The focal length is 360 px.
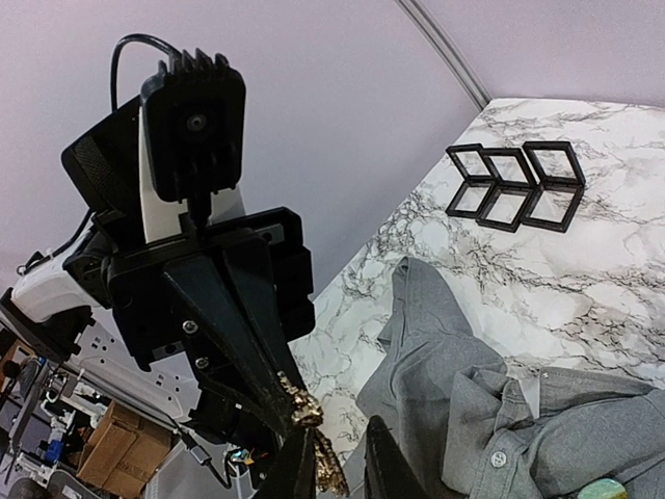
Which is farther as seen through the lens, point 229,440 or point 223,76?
point 229,440

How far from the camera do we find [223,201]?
6.30 inches

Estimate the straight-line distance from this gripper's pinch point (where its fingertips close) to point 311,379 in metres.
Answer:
0.47

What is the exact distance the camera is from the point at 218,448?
515 millimetres

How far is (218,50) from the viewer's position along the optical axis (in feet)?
1.68

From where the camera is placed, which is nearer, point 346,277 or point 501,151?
point 501,151

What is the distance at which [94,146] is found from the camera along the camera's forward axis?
0.16 meters

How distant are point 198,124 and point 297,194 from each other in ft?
1.73

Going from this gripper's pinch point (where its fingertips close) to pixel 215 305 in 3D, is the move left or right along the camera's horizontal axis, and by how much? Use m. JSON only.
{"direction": "left", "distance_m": 0.044}

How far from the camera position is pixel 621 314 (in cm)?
25.3

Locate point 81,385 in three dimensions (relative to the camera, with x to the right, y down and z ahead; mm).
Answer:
(-924, 502, 1005)

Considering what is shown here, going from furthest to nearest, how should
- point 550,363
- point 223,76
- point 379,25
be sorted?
point 379,25
point 550,363
point 223,76

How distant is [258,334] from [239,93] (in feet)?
0.27

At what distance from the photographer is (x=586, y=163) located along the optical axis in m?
0.38

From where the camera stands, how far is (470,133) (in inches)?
25.15

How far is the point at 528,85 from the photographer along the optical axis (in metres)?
0.54

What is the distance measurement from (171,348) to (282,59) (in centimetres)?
54.0

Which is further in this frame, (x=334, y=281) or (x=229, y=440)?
(x=334, y=281)

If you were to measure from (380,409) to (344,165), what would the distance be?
1.425 feet

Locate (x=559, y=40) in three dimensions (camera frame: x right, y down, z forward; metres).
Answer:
(0.339, -0.313, 0.394)

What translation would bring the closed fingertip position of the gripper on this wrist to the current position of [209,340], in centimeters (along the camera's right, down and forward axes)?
(-5.4, -1.3, 4.8)

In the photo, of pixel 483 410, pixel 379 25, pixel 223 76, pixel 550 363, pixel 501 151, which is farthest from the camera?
pixel 379 25

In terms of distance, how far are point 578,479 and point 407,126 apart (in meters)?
0.64

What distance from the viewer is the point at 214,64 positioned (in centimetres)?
10.3

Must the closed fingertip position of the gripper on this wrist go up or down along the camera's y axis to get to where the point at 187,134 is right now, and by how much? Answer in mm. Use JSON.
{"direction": "up", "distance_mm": 91}

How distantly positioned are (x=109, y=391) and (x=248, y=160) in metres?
0.60

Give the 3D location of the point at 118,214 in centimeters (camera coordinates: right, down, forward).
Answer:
(-13.7, -2.1, 19.7)
